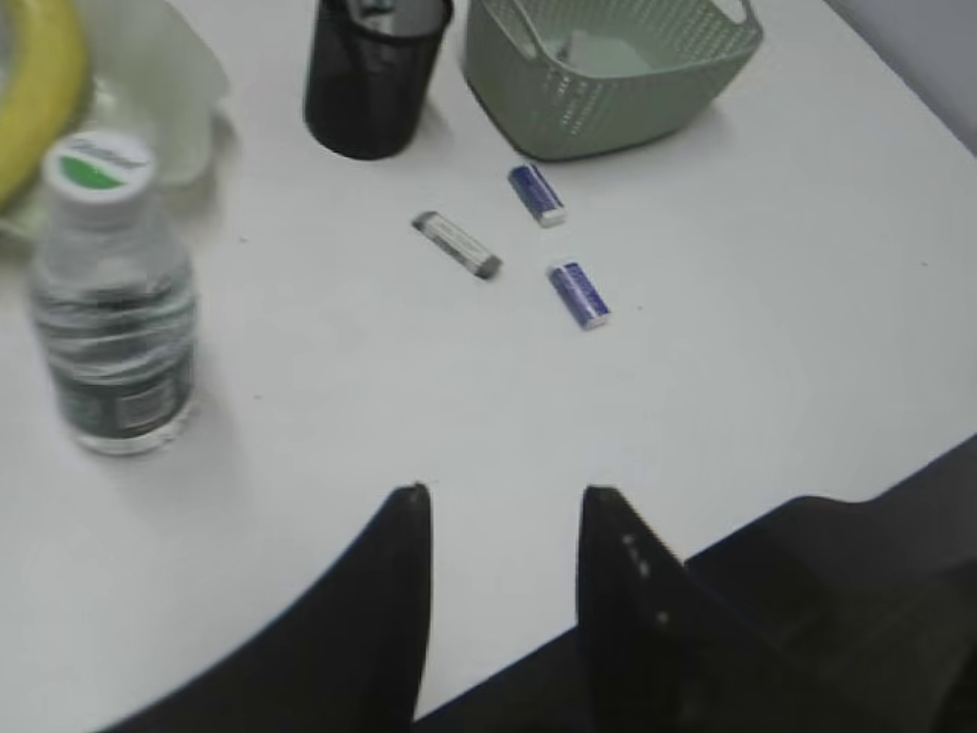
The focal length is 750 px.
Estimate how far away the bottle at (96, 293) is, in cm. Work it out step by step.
True size ≈ 5.8 cm
Endpoints: (31, 293), (194, 293)
Size in the image = 194 − 31 = 163 px
Depth = focal length × true size ÷ size in the image = 750 × 5.8 ÷ 163 = 26.7 cm
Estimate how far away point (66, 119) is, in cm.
41.6
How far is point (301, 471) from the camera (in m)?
0.371
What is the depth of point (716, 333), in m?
0.506
